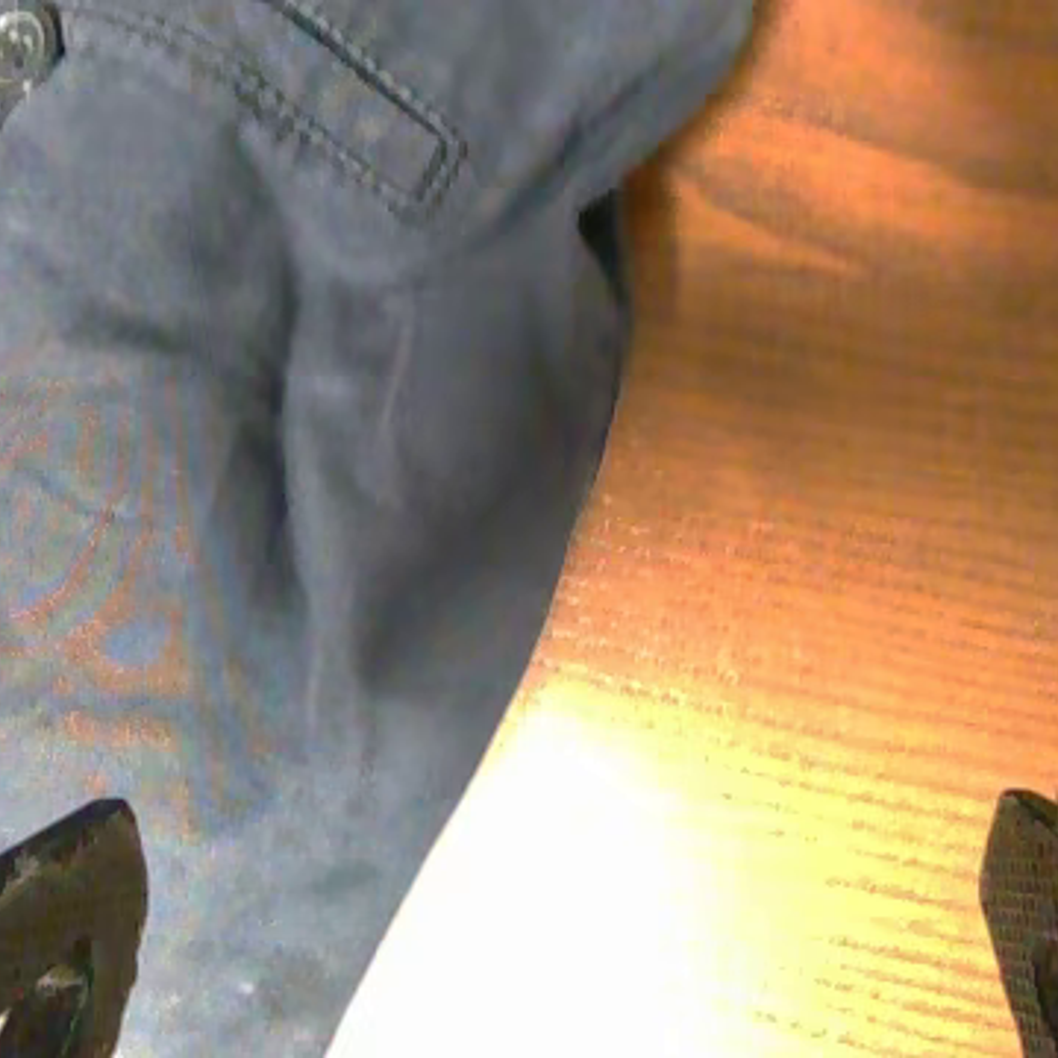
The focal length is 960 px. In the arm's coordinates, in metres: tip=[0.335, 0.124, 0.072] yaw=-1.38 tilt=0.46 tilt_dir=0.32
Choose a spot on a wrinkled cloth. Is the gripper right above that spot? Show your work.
Wrinkled cloth: at (124, 351)
Where the gripper would land: (585, 723)
Gap right in the image ≈ -0.088 m
Gap up in the image ≈ 0.070 m
Image right, in the arm's axes = (cos(yaw), sin(yaw)) = (cos(-1.38), sin(-1.38)) = (0.190, -0.982)
Image up, in the arm's axes = (-sin(yaw), cos(yaw)) = (0.982, 0.190)
Move = gap right × image right + gap up × image up = -0.088 × (0.190, -0.982) + 0.070 × (0.982, 0.190) = (0.052, 0.100) m
Target = tip + move = (0.335, 0.124) + (0.052, 0.100) = (0.387, 0.224) m
Distance to move = √(0.052² + 0.100²) = 0.113 m
Lined up (within 0.02 m)? 0.113 ≥ 0.02, so no
